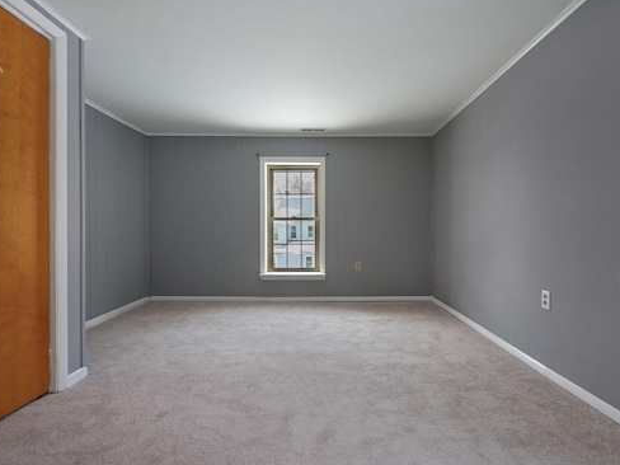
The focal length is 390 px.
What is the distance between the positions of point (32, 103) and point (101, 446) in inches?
75.9

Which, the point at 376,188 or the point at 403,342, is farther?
the point at 376,188

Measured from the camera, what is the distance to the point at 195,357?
3.14 m

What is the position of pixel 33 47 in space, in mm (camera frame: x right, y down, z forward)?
(-1619, -1086, 2408)

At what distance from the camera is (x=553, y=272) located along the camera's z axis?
8.40ft

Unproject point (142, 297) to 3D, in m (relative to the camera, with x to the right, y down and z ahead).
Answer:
(-2.29, 0.90, 5.54)

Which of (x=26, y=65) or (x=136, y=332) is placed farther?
(x=136, y=332)

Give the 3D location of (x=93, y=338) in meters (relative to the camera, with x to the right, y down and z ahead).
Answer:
(-2.00, 0.99, 3.74)

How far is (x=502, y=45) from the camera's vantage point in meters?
2.88

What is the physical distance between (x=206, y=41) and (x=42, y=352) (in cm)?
233

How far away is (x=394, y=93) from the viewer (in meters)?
3.96

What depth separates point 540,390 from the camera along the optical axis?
7.81ft

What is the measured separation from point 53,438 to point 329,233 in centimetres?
416

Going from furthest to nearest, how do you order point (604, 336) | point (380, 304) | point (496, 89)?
point (380, 304) > point (496, 89) > point (604, 336)

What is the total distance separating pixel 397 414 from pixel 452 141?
3525 mm

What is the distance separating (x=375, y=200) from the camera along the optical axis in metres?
5.65

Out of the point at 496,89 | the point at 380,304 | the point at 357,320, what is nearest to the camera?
the point at 496,89

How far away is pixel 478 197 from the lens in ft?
12.7

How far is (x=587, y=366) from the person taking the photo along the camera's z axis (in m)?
2.21

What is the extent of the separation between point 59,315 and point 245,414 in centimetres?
134

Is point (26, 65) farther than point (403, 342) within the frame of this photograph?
No

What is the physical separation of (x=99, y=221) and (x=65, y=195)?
2.12 metres

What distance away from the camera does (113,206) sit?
4794 mm
